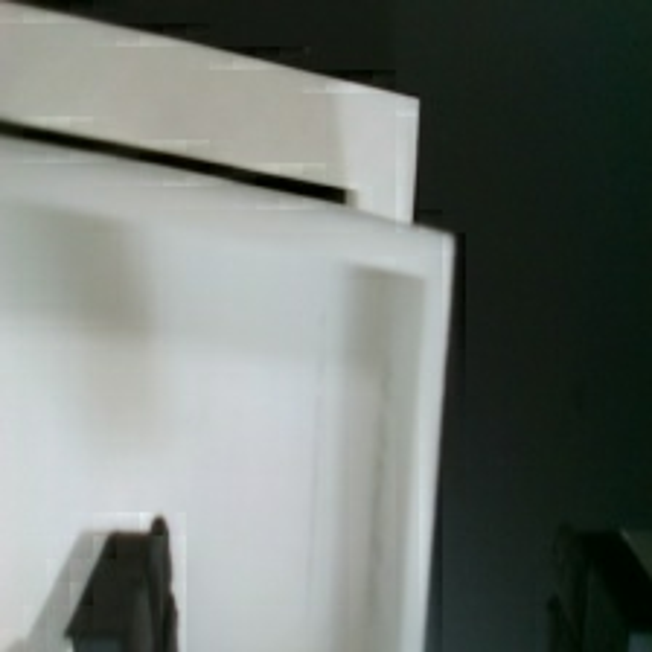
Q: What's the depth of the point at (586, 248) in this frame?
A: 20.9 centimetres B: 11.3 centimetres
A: A
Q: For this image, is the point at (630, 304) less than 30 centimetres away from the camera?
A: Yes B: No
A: A
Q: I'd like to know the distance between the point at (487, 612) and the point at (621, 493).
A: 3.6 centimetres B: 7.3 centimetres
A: B
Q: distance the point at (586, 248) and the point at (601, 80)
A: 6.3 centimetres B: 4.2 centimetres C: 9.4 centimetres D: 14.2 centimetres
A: B
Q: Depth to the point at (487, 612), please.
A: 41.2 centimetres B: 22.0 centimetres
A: B
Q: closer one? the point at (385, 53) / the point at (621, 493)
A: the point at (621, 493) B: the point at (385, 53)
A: B
